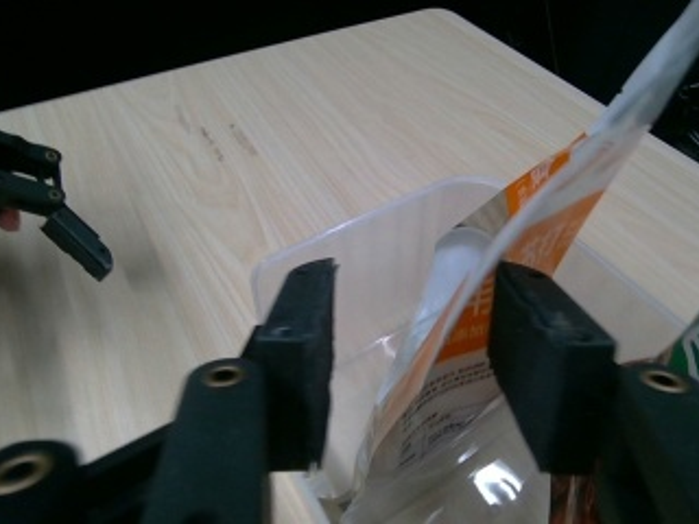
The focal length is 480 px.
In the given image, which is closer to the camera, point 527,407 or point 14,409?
point 527,407

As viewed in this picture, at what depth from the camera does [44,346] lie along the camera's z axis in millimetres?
277

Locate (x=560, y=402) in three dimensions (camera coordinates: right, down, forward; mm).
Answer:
(32, 21, 70)

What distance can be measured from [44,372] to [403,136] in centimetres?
30.4

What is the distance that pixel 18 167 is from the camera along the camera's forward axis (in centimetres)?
24.9

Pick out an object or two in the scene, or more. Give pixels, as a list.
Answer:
- orange packet [516, 252]

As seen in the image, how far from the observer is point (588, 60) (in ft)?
4.02

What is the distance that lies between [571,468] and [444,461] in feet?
0.55

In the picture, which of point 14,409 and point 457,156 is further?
point 457,156

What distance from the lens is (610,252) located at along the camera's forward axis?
0.32 m

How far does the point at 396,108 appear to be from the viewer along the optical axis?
431mm

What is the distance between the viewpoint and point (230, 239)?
0.33 m

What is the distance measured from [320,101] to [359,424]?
30.5cm

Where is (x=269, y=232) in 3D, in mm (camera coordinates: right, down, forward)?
(-55, -20, 332)

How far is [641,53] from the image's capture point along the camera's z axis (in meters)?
1.12

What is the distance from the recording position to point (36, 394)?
0.26 meters

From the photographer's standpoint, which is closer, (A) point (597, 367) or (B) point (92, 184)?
(A) point (597, 367)

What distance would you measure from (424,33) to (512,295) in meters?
0.52
